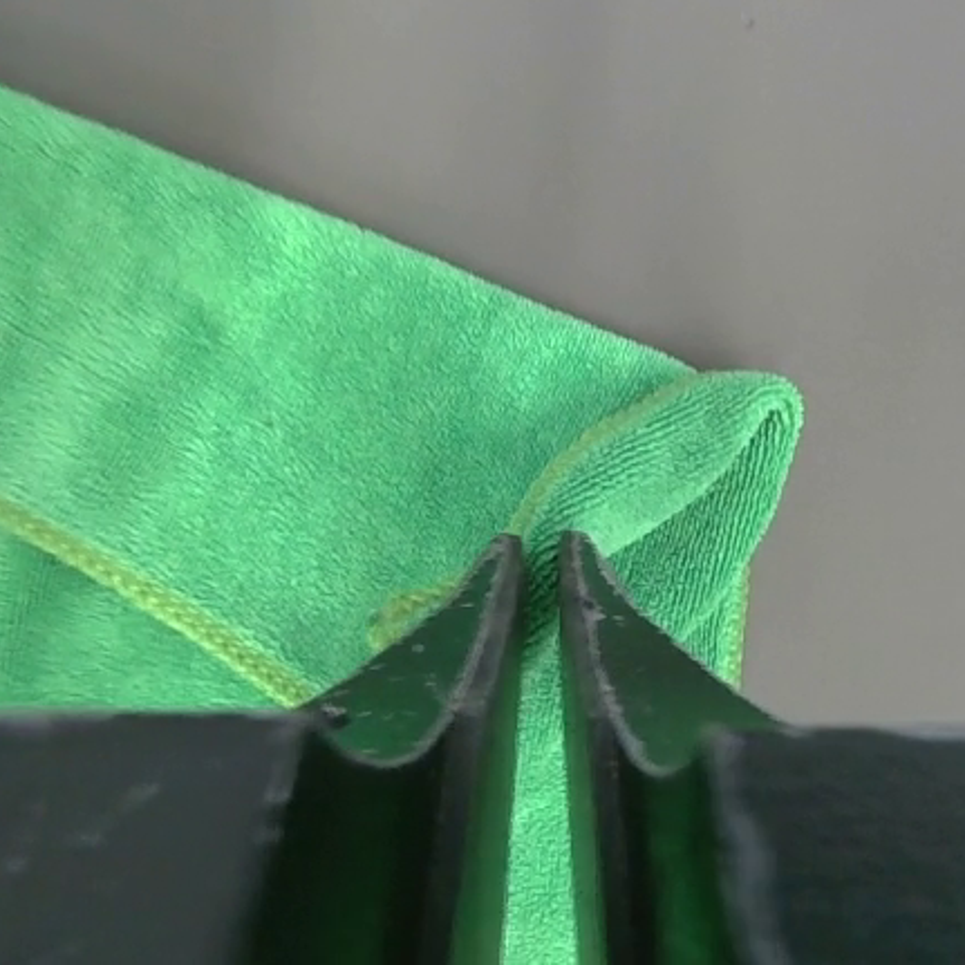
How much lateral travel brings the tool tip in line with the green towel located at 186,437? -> Left 7.0 cm
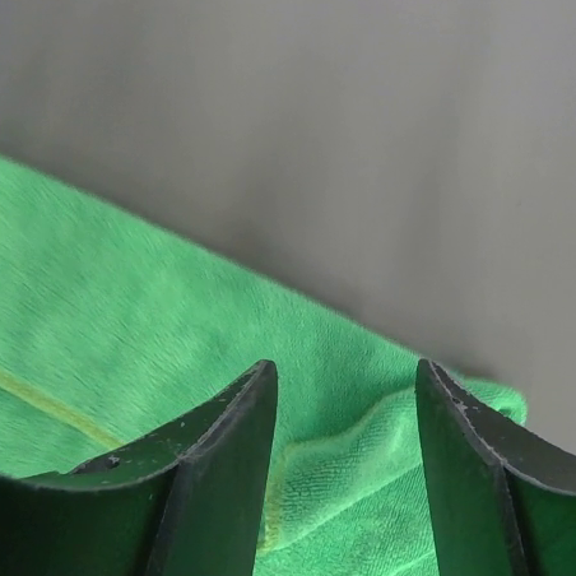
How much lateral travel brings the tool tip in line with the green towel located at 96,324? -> Left 8.9 cm
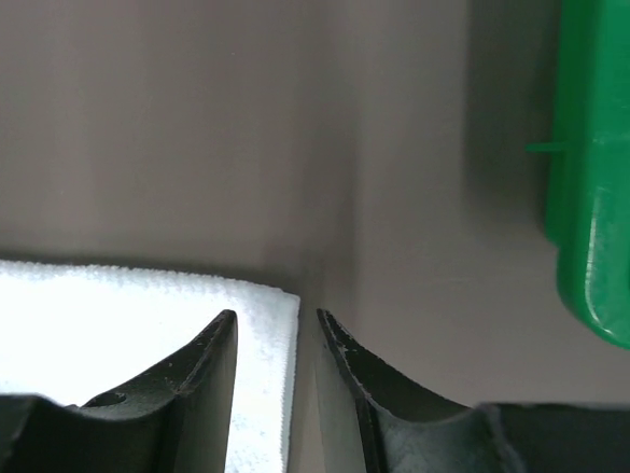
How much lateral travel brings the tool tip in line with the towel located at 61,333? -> Left 10.6 cm
